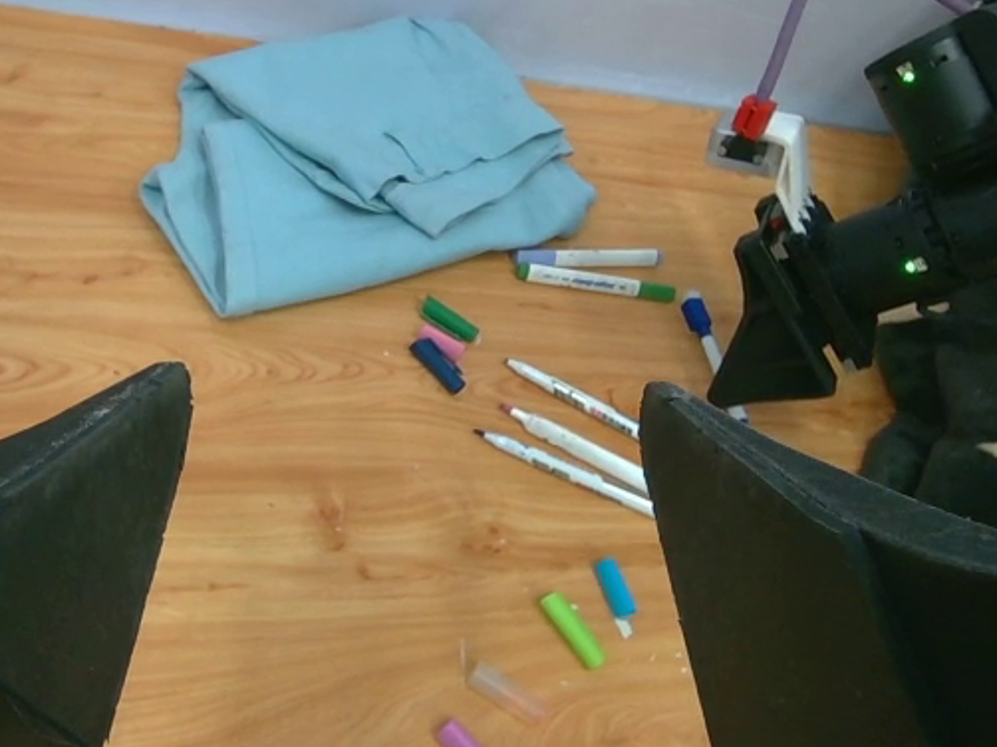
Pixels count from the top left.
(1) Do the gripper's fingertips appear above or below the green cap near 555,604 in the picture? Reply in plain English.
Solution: In the picture, the gripper's fingertips are above the green cap near 555,604.
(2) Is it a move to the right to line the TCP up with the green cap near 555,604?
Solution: Yes.
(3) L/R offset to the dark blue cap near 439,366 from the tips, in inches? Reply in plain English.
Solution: That's 0.5 inches right.
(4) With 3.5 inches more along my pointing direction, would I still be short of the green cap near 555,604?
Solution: No.
